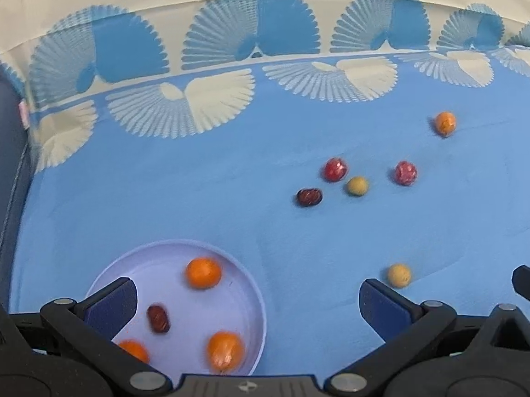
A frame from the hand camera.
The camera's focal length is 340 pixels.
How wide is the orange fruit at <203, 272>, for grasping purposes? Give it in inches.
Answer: 1.5 in, roughly.
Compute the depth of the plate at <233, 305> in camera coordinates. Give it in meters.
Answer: That's 0.345 m.
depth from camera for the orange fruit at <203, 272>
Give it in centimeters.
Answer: Roughly 34.4 cm from the viewpoint.
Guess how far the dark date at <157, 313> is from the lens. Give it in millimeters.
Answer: I'd estimate 326 mm.
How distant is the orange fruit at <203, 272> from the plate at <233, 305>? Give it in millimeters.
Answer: The distance is about 47 mm.
